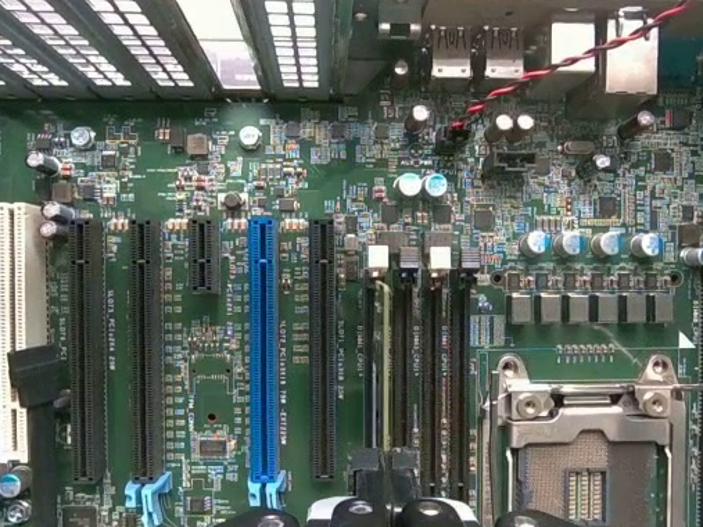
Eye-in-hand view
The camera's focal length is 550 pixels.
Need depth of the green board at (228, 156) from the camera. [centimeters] Somewhere near 19.5 centimeters.
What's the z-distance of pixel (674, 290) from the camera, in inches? 7.9 inches or so.
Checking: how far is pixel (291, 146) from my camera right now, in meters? Looks like 0.196 meters.
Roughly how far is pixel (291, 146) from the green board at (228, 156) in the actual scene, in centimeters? It's about 2.3 centimeters.
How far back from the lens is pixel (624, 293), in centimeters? 19.9 centimeters, roughly.
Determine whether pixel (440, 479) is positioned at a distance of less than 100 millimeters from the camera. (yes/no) No
